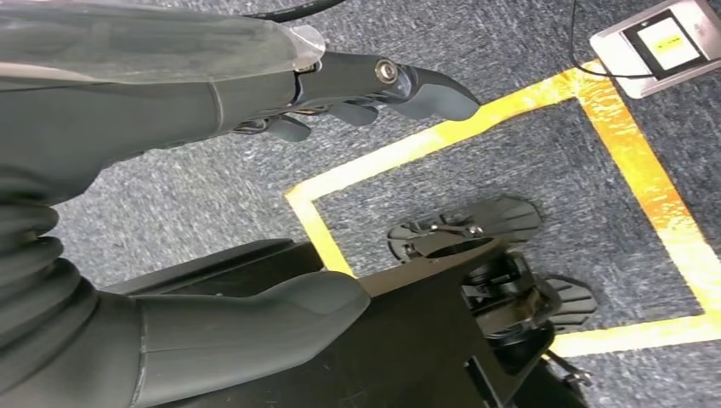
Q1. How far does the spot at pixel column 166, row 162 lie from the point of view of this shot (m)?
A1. 0.658 meters

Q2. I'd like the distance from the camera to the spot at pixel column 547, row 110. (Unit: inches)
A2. 19.2 inches

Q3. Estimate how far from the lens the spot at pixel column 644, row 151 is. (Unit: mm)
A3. 483 millimeters

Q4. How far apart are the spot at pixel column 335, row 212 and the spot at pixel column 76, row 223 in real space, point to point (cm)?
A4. 57.0 centimeters

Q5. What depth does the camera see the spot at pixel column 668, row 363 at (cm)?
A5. 58.6 centimeters

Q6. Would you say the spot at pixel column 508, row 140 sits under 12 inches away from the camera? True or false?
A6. false

